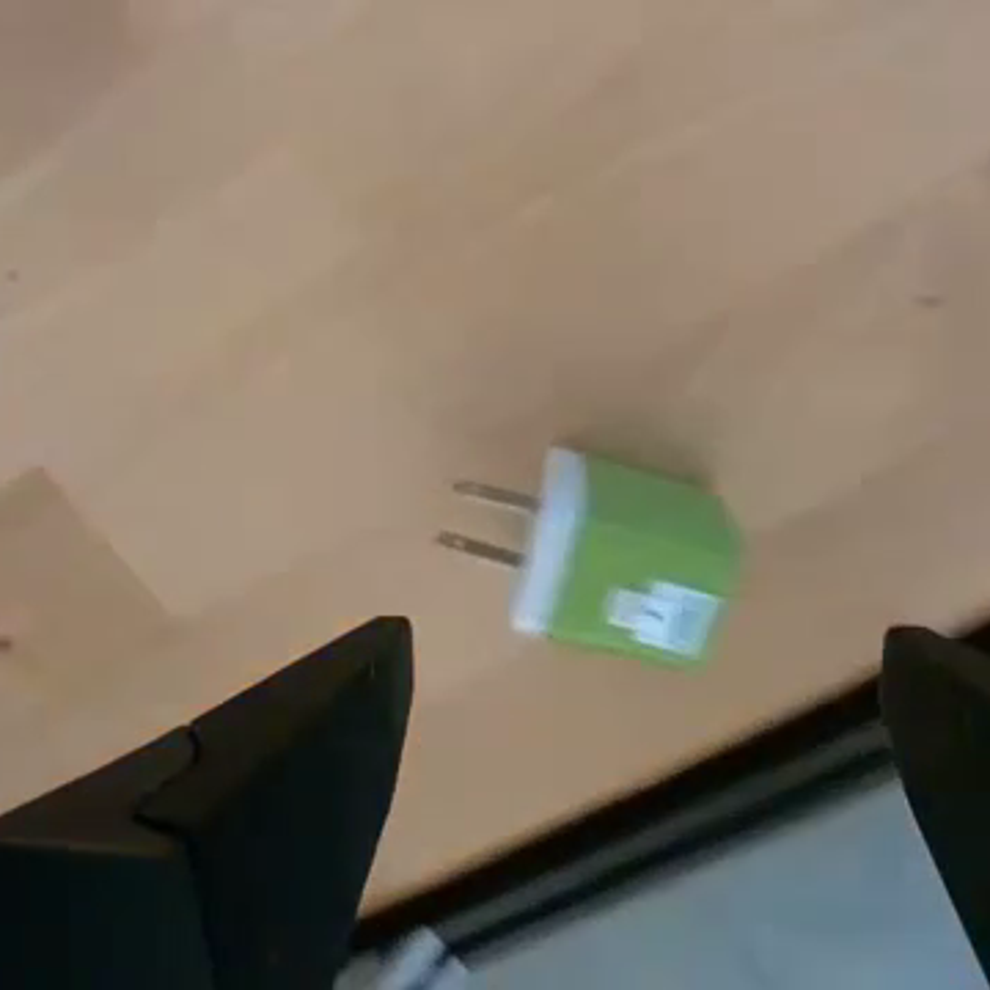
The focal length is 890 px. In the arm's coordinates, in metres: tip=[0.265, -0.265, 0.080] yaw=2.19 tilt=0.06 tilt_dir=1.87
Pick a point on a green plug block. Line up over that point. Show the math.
Green plug block: at (620, 562)
Where the gripper would land: (592, 472)
Error right in the picture ≈ 0.004 m
Error up in the picture ≈ -0.013 m
Picture right, in the arm's axes = (cos(yaw), sin(yaw)) = (cos(2.19), sin(2.19)) = (-0.580, 0.814)
Picture up, in the arm's axes = (-sin(yaw), cos(yaw)) = (-0.814, -0.580)
Move = error right × picture right + error up × picture up = 0.004 × (-0.580, 0.814) + (-0.013) × (-0.814, -0.580) = (0.008, 0.011) m
New position = tip + move = (0.265, -0.265) + (0.008, 0.011) = (0.273, -0.254) m
Distance to move = √(0.008² + 0.011²) = 0.014 m
Already lined up (within 0.02 m)? 0.014 < 0.02, so yes
